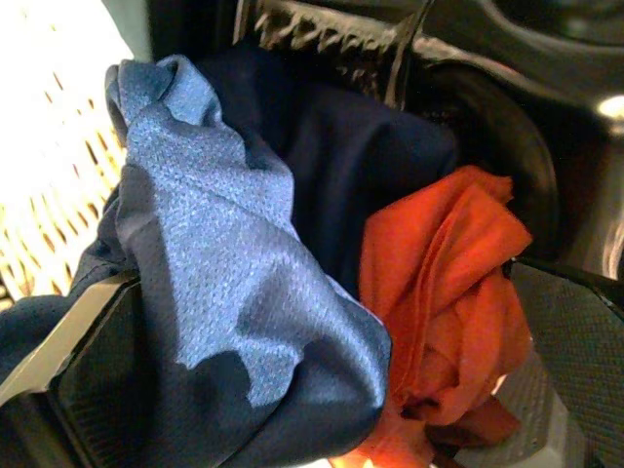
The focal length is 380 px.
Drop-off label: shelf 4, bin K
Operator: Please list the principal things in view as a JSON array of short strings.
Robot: ["blue fabric", "dark navy fabric", "orange-red fabric", "white perforated surface", "gripper fingers"]
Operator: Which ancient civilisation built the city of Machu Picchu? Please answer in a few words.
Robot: The Inca civilisation
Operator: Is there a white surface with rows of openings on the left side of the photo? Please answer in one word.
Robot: Yes
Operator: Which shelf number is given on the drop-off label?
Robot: The drop-off label gives shelf 4.
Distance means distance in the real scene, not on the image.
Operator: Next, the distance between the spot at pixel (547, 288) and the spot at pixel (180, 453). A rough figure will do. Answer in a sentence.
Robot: The spot at pixel (180, 453) lies at a distance from the spot at pixel (547, 288) of about 89 millimeters.
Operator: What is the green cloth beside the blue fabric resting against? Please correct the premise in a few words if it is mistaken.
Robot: The cloth is orange-red, not green.
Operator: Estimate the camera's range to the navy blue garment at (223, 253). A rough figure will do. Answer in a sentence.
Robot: The estimated depth of the navy blue garment at (223, 253) from the camera is 80 millimeters.
